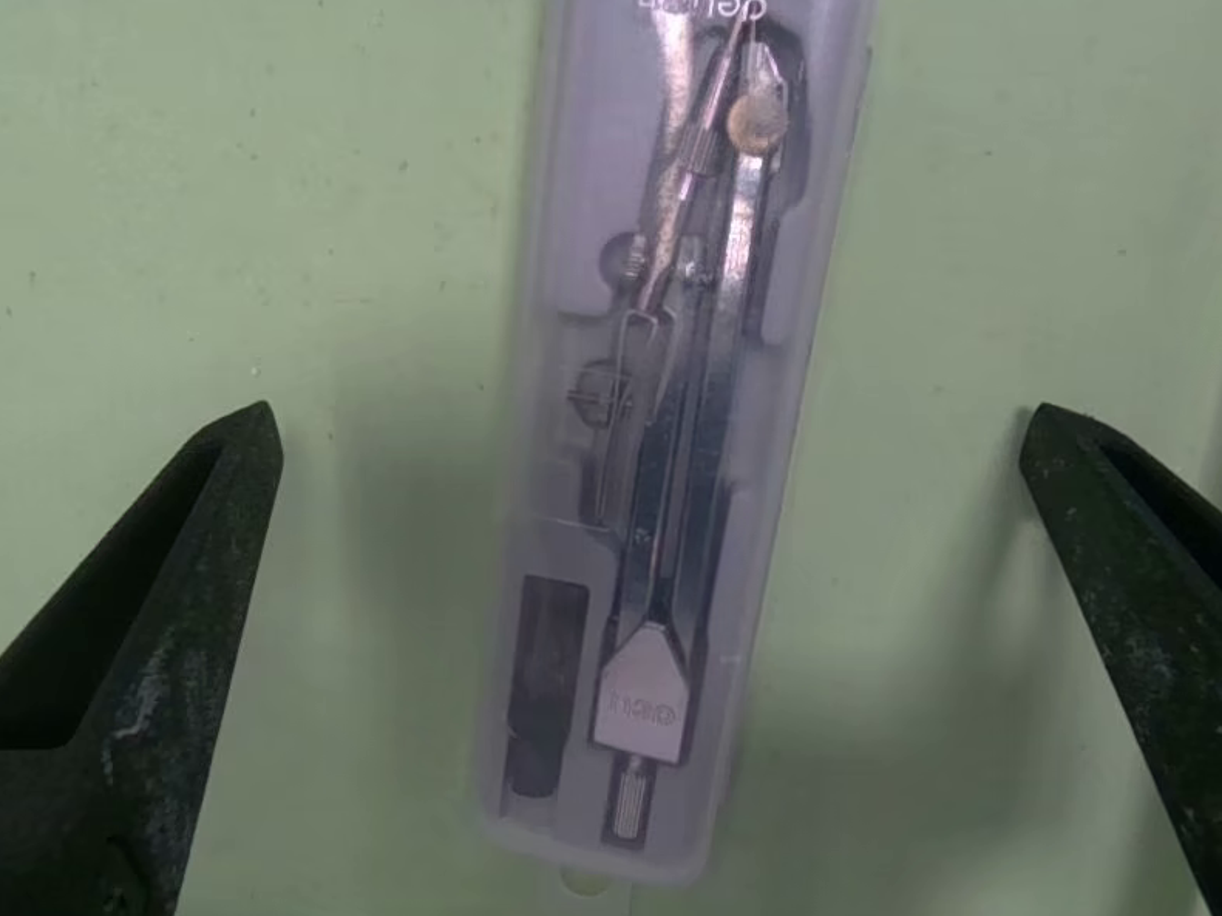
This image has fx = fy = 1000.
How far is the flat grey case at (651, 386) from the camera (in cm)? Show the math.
True span ≈ 3.6 cm
Edges: (514, 371), (800, 403)
Span in pixels = √((800 − 514)² + (403 − 371)²) = 288 px
Depth = focal length × true span / span in pixels = 1000 × 3.6 / 288 = 12.5 cm
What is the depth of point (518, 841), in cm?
13.9
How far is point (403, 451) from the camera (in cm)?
14.0
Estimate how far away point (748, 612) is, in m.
0.129
